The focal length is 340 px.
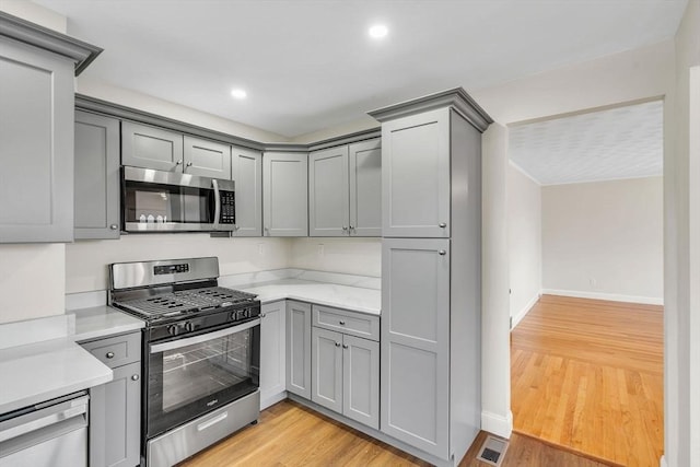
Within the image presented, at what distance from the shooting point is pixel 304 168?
3.27 meters

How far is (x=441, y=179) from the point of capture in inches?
81.5

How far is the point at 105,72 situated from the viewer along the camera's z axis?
2322 millimetres

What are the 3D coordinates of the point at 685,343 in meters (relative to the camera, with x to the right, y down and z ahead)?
(1.62, 0.53, 1.63)

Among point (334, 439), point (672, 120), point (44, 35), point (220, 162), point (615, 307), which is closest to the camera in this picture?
point (44, 35)

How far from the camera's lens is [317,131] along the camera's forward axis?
369cm

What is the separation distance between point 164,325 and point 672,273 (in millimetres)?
2934

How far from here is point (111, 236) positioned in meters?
2.23

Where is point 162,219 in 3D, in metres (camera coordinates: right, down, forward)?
(-1.38, -0.10, 2.49)

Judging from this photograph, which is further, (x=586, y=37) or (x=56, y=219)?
(x=586, y=37)

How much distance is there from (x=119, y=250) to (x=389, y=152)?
83.2 inches

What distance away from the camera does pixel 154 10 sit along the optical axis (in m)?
1.71

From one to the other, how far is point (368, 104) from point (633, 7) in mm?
1778

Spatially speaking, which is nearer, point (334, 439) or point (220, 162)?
point (334, 439)

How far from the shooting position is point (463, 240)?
86.9 inches

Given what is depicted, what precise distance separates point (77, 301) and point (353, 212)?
2.08 metres

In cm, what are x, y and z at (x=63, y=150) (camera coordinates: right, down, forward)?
(-136, -39, 160)

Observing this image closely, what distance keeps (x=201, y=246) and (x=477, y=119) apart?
249 centimetres

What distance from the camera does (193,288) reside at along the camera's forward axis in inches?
114

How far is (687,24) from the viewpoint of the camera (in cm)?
164

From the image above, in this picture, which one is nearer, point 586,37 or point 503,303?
point 586,37

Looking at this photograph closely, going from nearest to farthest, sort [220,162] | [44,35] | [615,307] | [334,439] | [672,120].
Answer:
[44,35] < [672,120] < [334,439] < [220,162] < [615,307]

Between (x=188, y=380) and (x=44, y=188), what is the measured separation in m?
1.39
